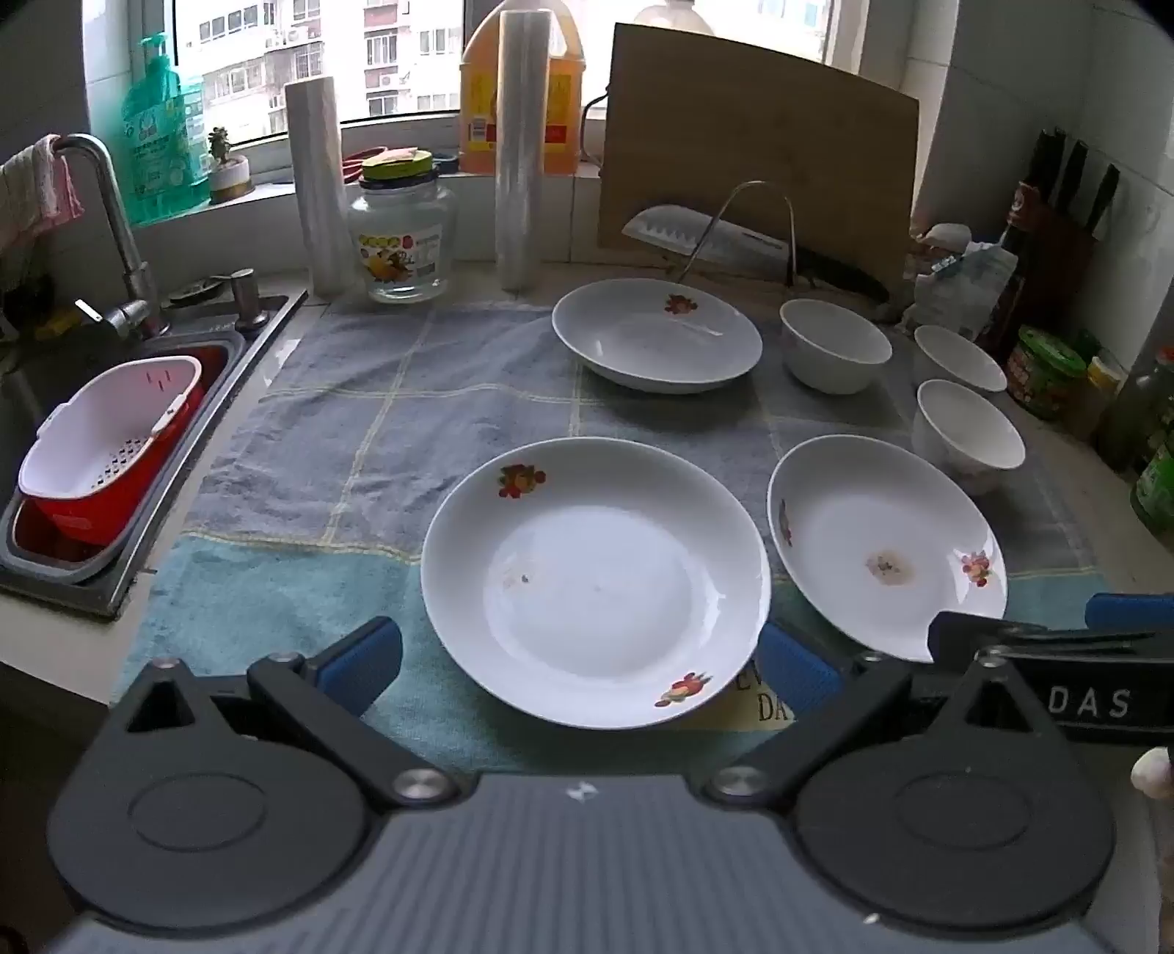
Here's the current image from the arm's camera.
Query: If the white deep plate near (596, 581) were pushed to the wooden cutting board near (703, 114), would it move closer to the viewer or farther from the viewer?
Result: Farther.
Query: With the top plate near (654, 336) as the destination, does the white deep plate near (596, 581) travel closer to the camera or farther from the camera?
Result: Farther.
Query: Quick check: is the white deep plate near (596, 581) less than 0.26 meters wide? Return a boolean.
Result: True
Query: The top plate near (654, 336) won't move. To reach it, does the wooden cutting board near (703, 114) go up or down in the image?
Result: Down.
